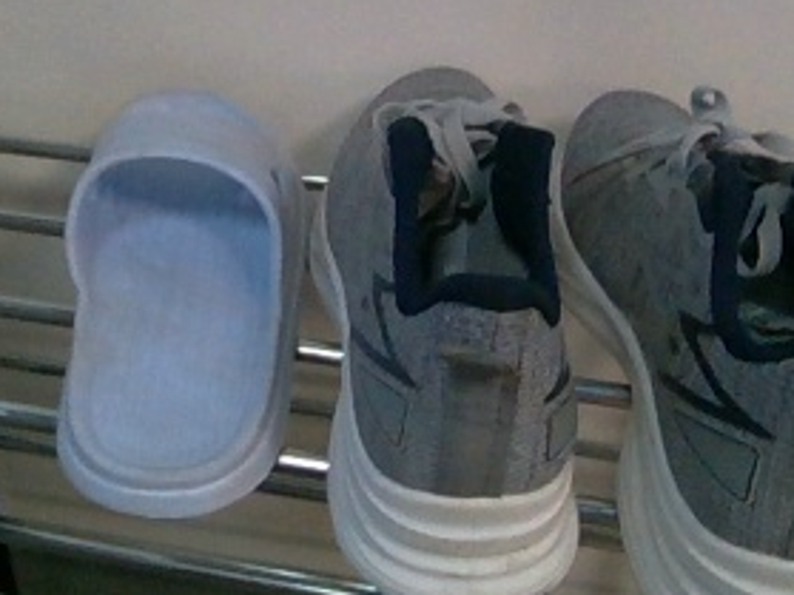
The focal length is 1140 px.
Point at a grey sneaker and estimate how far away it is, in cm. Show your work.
Pixel: (436, 297)
Edge pixels: (346, 347), (559, 330)
Size in the image = sqrt((559 - 346)^2 + (347 - 330)^2) = 214 px
True size ≈ 6.8 cm
Depth = focal length * true size / size in the image = 1140 * 6.8 / 214 = 36.2 cm
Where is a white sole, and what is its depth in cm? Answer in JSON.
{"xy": [431, 550], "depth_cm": 33.7}
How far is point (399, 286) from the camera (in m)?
0.350
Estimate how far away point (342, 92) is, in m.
0.542
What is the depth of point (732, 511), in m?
0.310
